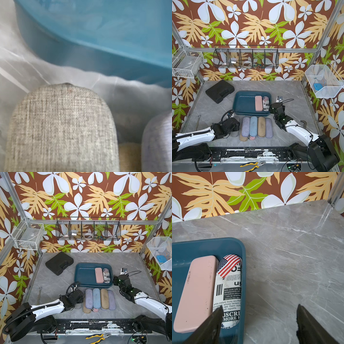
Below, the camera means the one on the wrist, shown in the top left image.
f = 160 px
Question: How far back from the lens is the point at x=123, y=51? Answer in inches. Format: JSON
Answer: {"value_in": 3.7}

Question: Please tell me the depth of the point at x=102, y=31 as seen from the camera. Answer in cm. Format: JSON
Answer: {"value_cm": 18.3}

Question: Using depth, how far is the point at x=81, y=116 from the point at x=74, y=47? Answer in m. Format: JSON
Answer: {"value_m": 0.035}

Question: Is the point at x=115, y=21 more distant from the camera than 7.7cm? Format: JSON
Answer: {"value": true}

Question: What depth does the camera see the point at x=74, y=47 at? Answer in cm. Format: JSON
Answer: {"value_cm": 9.1}

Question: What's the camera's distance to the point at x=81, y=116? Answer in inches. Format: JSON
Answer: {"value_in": 3.2}

